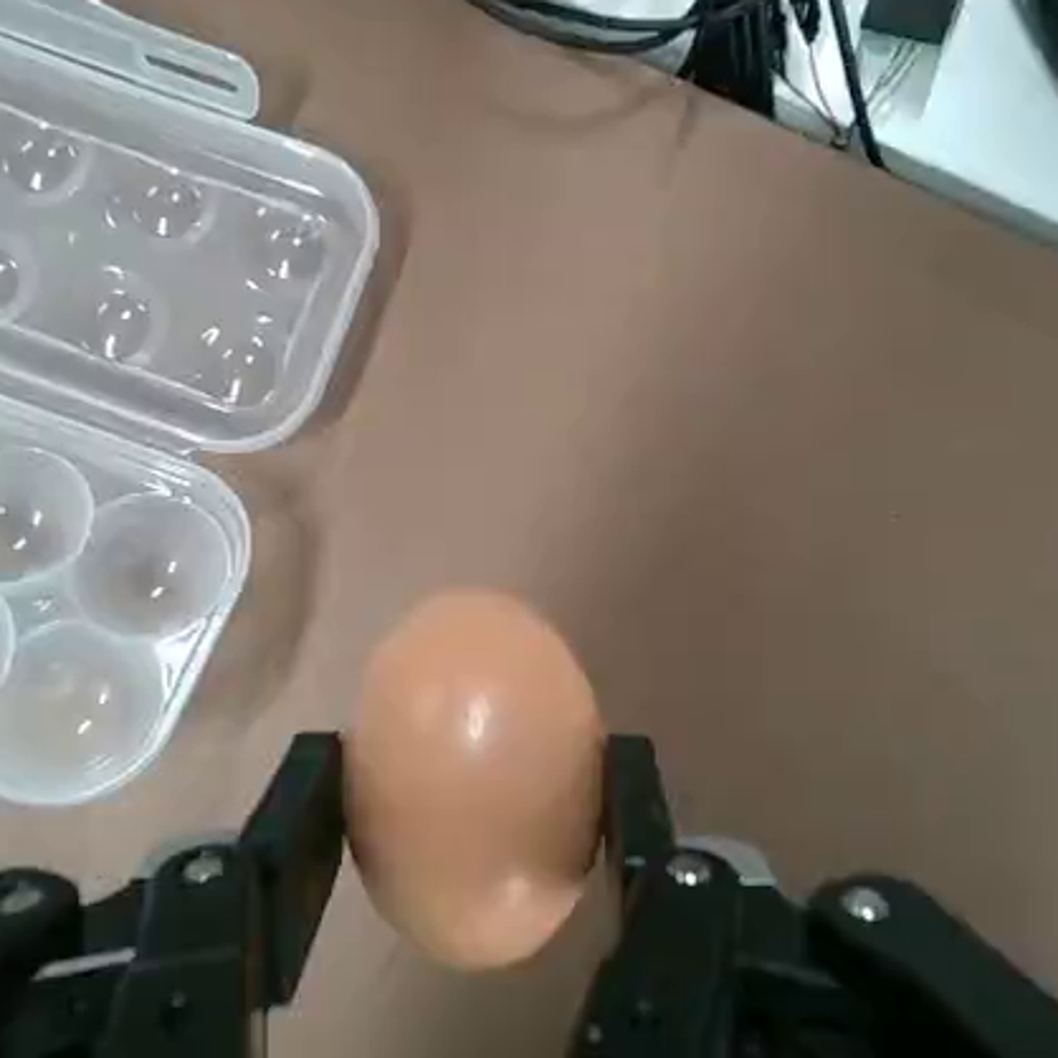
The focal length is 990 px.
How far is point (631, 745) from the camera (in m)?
0.14
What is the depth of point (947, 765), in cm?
34.7
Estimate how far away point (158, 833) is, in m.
0.33
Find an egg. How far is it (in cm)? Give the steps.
Pixel: (477, 735)
Edges: (473, 591), (473, 968)
Apparent size = 968 - 591 = 377 px
Real size ≈ 5.8 cm
Depth = focal length × real size / apparent size = 990 × 5.8 / 377 = 15.2 cm
